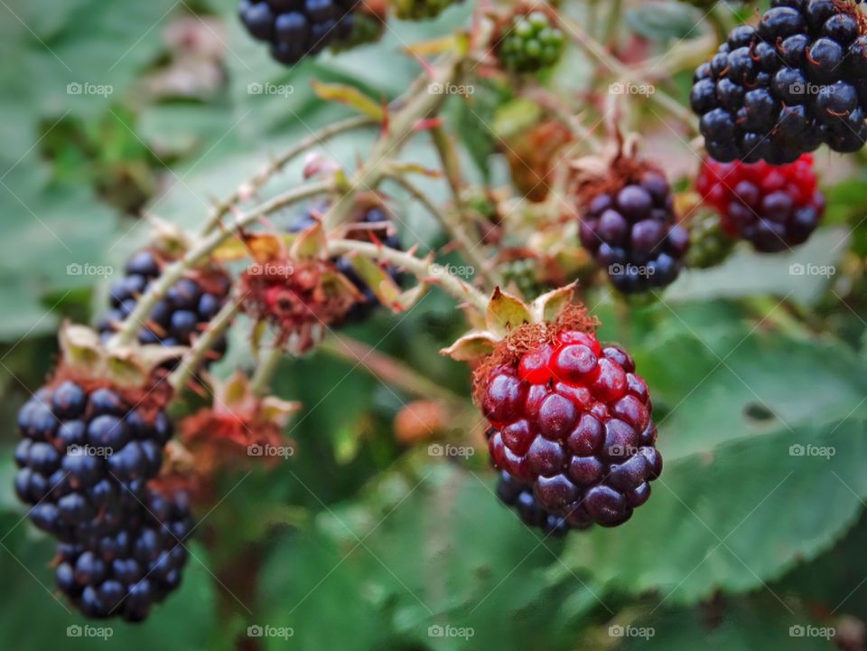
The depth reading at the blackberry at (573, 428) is 0.138 metres.
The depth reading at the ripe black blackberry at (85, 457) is 0.163 metres.
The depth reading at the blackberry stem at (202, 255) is 0.172 metres.
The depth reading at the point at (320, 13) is 0.183 metres.
